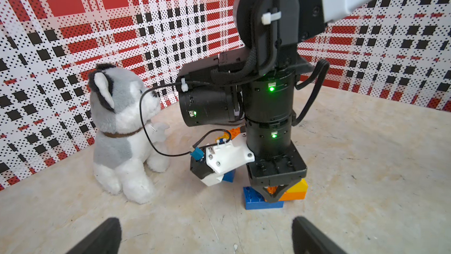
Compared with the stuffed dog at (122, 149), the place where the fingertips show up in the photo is lower.
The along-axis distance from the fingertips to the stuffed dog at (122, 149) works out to 0.203 meters.
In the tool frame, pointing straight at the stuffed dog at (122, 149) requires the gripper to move down.
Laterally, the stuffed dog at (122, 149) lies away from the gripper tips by 0.145 meters left.
